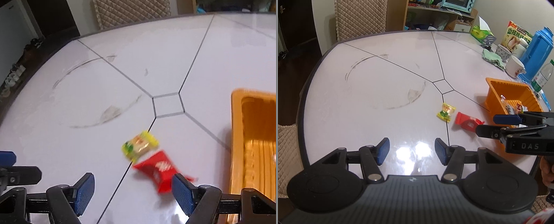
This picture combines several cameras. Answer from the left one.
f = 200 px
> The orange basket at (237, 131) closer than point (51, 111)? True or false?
True.
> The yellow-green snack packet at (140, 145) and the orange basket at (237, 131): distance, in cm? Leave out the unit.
12.6
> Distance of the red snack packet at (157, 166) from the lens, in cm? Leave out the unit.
21.2
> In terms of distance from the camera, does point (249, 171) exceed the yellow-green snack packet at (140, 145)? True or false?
False.
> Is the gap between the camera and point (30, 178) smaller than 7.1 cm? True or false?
False.
